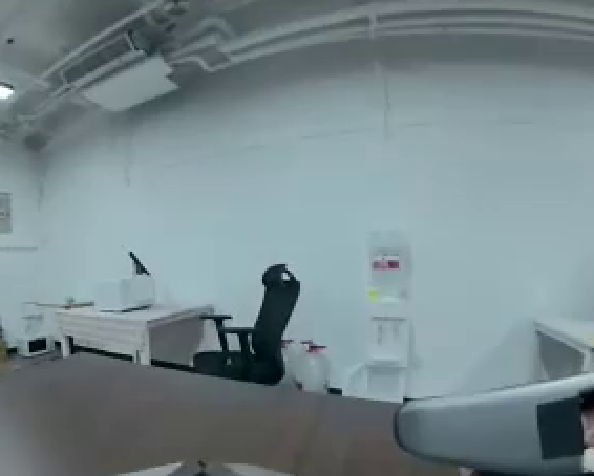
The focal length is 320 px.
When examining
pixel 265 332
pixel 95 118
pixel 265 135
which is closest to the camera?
pixel 265 332

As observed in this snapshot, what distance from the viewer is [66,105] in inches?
124.19

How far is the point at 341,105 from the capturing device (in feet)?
8.676

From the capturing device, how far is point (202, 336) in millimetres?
2729

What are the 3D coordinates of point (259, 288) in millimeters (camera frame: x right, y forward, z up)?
(-307, 2654, -418)

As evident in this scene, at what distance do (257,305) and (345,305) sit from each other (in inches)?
28.58

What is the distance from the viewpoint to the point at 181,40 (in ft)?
7.956

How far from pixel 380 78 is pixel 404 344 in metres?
2.018

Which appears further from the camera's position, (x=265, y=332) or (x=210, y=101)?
(x=210, y=101)

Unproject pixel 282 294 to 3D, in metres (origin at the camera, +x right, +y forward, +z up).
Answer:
(-0.089, 2.090, -0.368)

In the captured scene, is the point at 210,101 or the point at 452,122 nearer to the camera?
the point at 452,122

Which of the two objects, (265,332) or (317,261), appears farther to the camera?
(317,261)

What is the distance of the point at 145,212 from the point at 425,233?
2.522 metres

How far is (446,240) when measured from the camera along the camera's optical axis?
7.790ft

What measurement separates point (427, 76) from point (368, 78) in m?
0.453

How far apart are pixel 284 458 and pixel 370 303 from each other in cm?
184.0

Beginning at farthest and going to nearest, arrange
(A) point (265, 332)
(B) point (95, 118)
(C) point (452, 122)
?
(B) point (95, 118)
(C) point (452, 122)
(A) point (265, 332)

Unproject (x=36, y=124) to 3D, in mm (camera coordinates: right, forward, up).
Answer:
(-3138, 3169, 1648)

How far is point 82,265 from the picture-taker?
10.412 feet

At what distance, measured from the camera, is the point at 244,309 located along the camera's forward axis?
266.5 cm

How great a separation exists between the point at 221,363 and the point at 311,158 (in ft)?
5.704

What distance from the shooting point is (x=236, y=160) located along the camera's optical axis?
2814 millimetres

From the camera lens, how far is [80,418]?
49.7 centimetres
